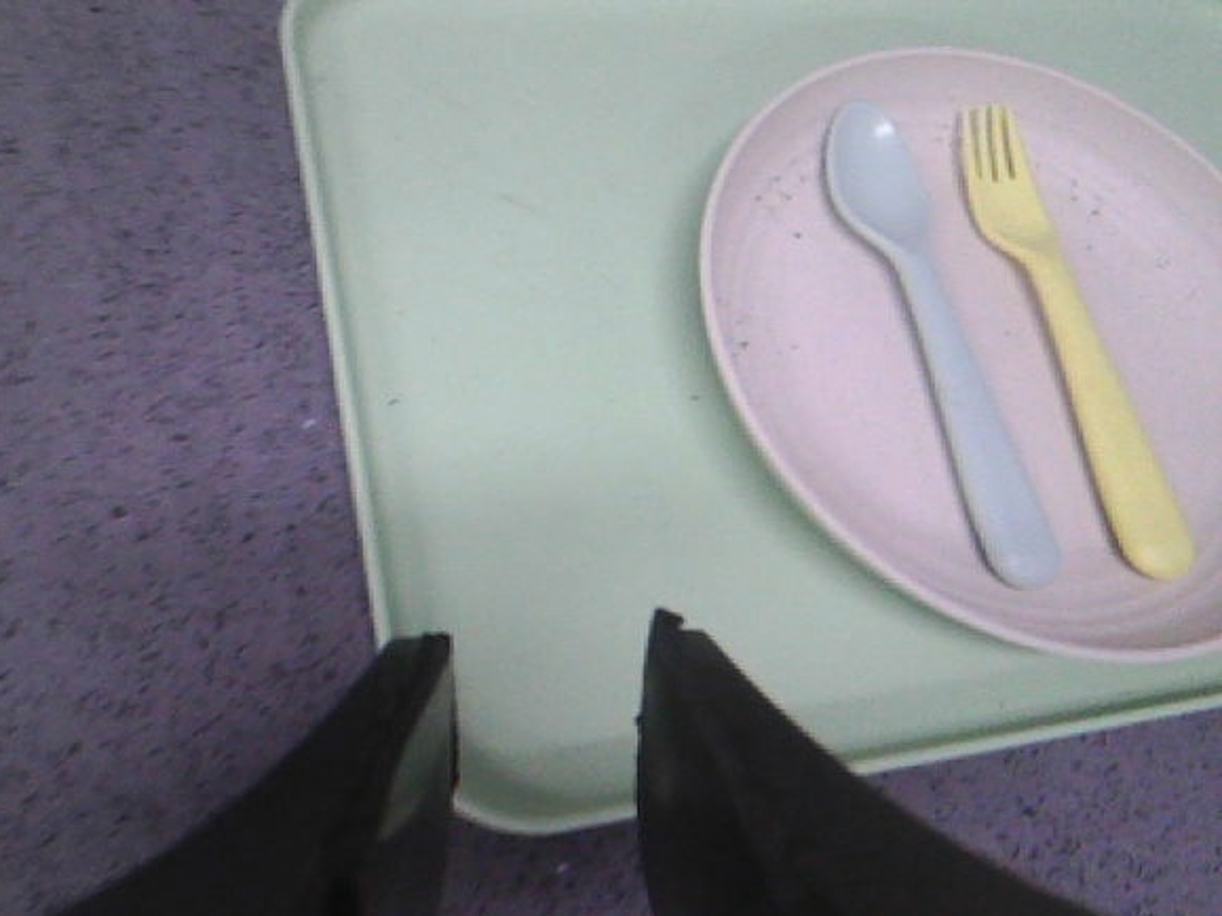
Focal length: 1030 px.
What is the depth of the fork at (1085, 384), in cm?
32.4
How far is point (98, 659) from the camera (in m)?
0.24
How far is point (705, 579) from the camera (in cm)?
27.5
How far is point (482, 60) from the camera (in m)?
0.33
